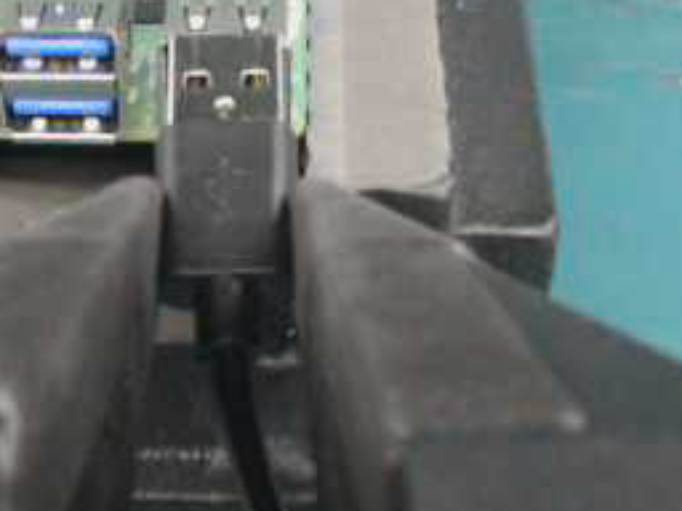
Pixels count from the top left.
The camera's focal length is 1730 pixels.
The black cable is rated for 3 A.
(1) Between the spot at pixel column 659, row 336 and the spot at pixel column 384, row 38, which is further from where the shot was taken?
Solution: The spot at pixel column 659, row 336
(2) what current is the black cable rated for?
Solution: 3 A
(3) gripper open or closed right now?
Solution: The jaws are closed on the plug between them, though not all the way together.
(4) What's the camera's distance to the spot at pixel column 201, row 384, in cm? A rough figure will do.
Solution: 21 centimeters
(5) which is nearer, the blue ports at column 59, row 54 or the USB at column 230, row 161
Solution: The USB
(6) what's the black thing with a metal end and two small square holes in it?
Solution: It's a USB plug on a cable.
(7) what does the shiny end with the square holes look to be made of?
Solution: Metal
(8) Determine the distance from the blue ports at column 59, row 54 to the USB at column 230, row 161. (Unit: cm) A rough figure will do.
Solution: 4 centimeters
